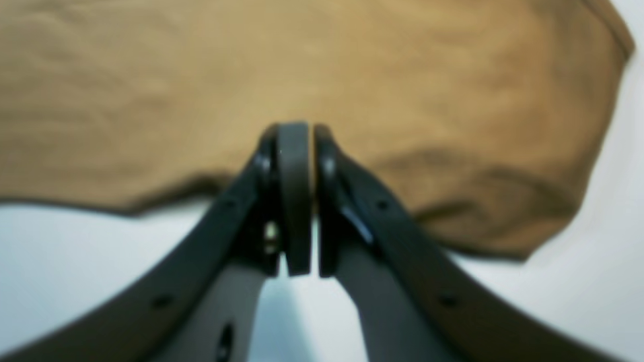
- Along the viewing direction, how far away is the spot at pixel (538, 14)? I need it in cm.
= 20.5
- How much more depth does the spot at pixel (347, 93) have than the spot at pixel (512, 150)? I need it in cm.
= 3.1
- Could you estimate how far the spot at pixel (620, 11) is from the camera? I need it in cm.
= 20.1
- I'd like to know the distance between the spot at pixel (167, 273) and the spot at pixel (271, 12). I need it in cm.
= 21.7
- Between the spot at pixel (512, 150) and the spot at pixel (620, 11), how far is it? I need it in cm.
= 11.0
